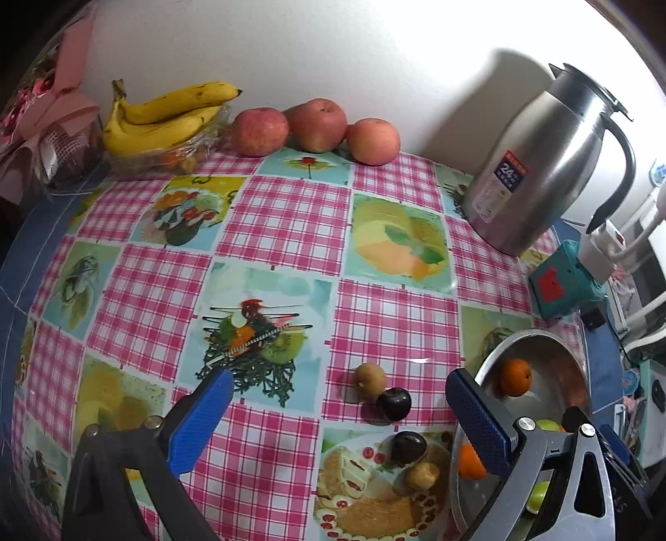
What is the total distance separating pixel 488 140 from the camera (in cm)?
30.8

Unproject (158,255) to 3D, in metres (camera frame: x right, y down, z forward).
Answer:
(-0.188, -0.040, 0.218)

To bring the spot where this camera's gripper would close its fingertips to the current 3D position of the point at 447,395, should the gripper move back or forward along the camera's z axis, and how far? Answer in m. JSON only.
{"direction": "back", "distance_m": 0.026}

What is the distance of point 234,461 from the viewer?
154 millimetres

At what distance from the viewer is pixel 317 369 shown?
0.20 meters

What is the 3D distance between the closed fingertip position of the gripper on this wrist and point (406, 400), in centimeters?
8.3

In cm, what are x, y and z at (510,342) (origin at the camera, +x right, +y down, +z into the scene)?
(16.0, 4.6, 19.4)

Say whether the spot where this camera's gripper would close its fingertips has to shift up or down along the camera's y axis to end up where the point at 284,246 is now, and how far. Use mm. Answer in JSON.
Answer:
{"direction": "up", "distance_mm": 80}

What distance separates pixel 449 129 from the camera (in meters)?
0.31

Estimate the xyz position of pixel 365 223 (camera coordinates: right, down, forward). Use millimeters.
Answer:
(31, -76, 270)

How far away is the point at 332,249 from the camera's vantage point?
0.25m

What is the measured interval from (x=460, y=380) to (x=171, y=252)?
270 millimetres

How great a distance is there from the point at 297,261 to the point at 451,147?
32.2 cm

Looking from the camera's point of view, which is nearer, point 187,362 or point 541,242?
point 187,362

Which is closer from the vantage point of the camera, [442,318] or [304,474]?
[304,474]

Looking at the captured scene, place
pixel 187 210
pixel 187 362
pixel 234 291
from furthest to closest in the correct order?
1. pixel 187 210
2. pixel 234 291
3. pixel 187 362

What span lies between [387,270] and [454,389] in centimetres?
16.3

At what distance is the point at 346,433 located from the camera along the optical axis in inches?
7.02

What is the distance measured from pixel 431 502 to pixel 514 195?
0.33 metres

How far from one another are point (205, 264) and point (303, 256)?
9.7 cm

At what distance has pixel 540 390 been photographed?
21.2 cm

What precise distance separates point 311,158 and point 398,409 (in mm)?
319

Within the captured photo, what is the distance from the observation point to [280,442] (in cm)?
16.8

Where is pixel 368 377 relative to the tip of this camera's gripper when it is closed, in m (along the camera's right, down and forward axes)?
(0.023, 0.027, 0.048)

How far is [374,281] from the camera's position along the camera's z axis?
0.24m

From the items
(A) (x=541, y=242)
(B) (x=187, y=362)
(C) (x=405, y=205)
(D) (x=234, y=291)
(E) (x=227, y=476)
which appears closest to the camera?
(E) (x=227, y=476)

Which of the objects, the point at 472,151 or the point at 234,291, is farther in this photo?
the point at 472,151
